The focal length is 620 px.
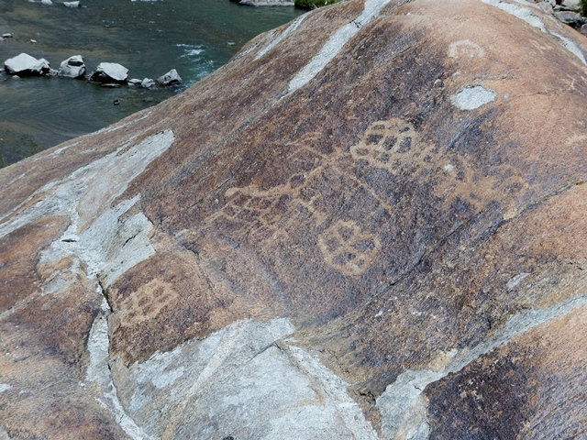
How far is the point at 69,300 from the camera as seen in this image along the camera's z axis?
204 inches

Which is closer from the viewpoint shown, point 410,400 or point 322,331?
point 410,400

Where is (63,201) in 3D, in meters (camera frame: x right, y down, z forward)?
(-2.49, -0.20, 6.68)

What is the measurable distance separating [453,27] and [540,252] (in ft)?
7.60

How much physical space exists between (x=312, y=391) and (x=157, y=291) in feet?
5.34

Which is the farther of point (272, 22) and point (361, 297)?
point (272, 22)

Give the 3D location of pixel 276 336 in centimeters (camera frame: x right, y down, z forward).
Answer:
(-12, 82, 433)

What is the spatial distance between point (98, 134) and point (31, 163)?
3.19ft

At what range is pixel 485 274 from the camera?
3.91m

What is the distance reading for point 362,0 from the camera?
6.71m

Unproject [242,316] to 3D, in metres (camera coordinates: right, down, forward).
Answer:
(-0.37, 0.71, 4.49)

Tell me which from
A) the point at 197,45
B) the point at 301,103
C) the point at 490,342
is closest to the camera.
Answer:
the point at 490,342

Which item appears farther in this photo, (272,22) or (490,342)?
(272,22)

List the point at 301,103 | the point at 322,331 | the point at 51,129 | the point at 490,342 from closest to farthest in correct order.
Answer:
the point at 490,342
the point at 322,331
the point at 301,103
the point at 51,129

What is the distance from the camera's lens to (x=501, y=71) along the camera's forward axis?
4809 millimetres

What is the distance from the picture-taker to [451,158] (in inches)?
179

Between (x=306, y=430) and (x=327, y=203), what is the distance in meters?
1.83

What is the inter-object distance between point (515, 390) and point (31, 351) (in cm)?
351

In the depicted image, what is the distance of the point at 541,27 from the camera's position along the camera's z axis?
5812mm

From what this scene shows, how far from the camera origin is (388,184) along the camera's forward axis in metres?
4.69

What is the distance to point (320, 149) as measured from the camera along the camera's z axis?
16.8ft

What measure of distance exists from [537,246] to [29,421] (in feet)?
11.4

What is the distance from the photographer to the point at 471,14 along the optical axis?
534 centimetres
